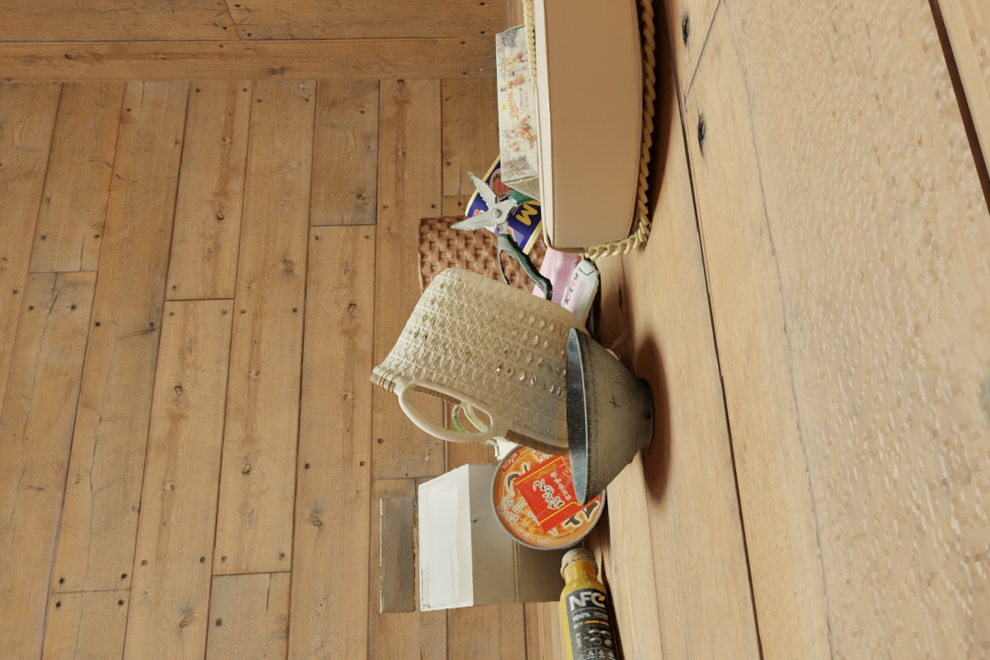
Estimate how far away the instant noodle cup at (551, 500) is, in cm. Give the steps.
Edges: (491, 497), (605, 497)
True span ≈ 12.9 cm
Apparent span = 605 - 491 = 114 px
Focal length ≈ 840 px
Distance = focal length * true span / apparent span = 840 * 12.9 / 114 = 95.1 cm
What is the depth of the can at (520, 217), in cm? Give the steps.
Edges: (472, 193), (540, 236)
True span ≈ 10.0 cm
Apparent span = sqrt((540 - 472)^2 + (236 - 193)^2) = 80 px
Distance = focal length * true span / apparent span = 840 * 10.0 / 80 = 105.0 cm
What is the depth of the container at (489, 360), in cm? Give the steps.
Edges: (370, 374), (566, 399)
True span ≈ 18.9 cm
Apparent span = sqrt((566 - 370)^2 + (399 - 374)^2) = 198 px
Distance = focal length * true span / apparent span = 840 * 18.9 / 198 = 80.2 cm
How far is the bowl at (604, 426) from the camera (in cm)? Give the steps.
Edges: (578, 329), (586, 503)
True span ≈ 13.5 cm
Apparent span = sqrt((586 - 578)^2 + (503 - 329)^2) = 174 px
Distance = focal length * true span / apparent span = 840 * 13.5 / 174 = 65.2 cm
